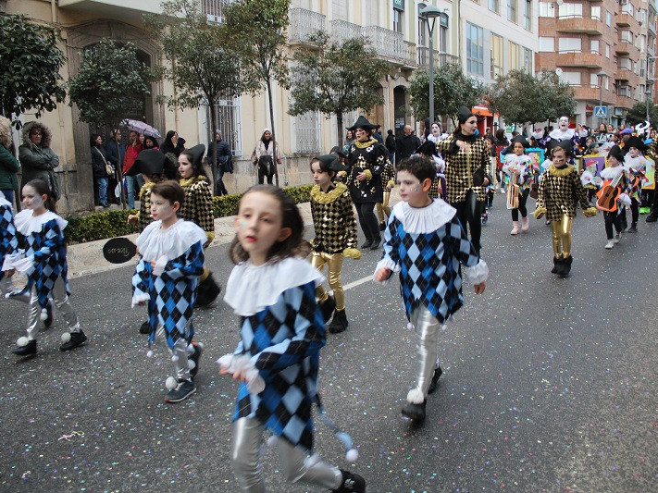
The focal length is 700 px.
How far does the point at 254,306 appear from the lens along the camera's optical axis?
2950 millimetres

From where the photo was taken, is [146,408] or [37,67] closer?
[146,408]

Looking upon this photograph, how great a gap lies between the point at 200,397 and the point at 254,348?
190 centimetres

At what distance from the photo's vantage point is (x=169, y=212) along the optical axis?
486 centimetres

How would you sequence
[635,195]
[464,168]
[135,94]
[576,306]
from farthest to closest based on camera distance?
[135,94] > [635,195] > [464,168] > [576,306]

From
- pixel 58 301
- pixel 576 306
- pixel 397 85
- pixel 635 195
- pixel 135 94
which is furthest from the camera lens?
pixel 397 85

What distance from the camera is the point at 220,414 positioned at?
173 inches

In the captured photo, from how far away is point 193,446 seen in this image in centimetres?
394

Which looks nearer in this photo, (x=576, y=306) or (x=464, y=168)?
(x=576, y=306)

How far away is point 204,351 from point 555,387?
2.73 meters

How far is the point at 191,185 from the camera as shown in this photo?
698 centimetres

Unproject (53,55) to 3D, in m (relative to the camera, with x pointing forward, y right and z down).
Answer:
(10.79, -4.23, -2.94)

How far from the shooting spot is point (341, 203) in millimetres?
6167

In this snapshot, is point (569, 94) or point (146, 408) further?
point (569, 94)

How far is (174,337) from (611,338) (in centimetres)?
357

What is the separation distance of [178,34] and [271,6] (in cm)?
212

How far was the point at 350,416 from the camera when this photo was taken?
428 centimetres

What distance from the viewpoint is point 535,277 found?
831 cm

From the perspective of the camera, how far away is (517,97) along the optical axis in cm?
3546

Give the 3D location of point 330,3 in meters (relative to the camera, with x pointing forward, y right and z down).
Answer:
(25.06, 0.07, -8.71)

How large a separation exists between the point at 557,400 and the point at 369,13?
82.5ft

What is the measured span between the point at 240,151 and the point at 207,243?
1535 cm

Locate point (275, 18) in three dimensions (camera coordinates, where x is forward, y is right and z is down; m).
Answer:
(15.13, -1.16, -4.91)
